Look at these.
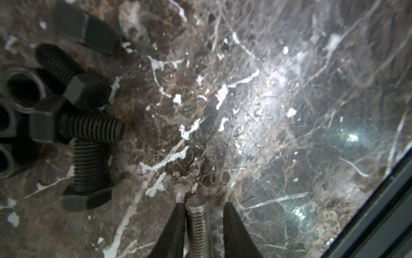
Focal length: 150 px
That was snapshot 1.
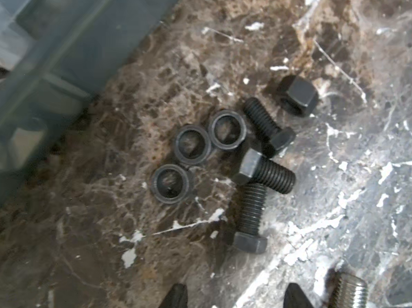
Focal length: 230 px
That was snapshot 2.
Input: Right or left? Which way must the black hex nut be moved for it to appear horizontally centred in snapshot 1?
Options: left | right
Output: right
